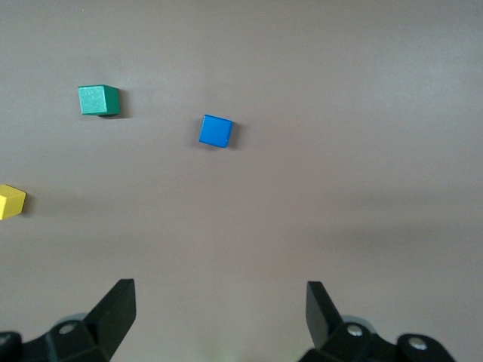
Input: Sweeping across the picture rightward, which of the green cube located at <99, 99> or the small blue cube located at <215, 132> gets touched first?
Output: the green cube
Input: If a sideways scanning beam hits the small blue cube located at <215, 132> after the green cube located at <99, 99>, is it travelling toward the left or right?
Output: right
